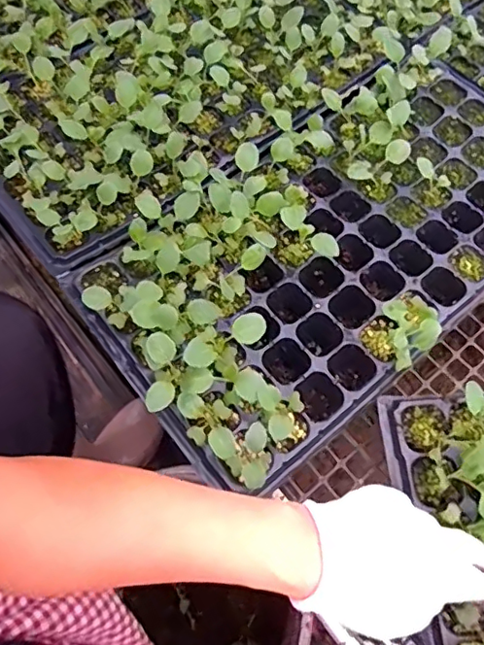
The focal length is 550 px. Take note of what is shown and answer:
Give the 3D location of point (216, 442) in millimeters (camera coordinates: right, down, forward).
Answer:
(-20, 92, 443)

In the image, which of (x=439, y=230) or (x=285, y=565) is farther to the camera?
(x=439, y=230)

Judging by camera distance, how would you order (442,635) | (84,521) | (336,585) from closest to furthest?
(84,521)
(336,585)
(442,635)

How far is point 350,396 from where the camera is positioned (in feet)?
1.63

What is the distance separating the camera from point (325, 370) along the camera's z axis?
19.97 inches

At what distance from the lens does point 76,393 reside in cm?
90.6

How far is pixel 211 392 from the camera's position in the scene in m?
0.49

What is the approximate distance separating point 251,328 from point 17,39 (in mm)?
463

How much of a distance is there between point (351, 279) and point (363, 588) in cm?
27.5

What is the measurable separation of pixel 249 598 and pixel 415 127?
63.3cm

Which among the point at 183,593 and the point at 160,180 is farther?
the point at 183,593

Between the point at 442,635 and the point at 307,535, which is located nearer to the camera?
the point at 307,535

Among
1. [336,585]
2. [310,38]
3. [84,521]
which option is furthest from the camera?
[310,38]

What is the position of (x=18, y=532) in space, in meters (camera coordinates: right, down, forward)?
(-0.128, 0.119, 0.328)

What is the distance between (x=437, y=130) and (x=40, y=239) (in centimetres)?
46.2

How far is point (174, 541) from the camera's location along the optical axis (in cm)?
34.4

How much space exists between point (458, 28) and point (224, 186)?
402mm

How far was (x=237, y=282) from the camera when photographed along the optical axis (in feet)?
1.72

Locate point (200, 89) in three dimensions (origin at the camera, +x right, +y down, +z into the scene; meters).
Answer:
(-0.049, -0.278, 0.624)

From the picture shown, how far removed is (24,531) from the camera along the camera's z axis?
1.080 feet

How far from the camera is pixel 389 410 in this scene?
0.49 meters

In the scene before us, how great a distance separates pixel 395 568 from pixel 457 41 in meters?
0.62

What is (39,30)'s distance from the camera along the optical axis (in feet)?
2.06
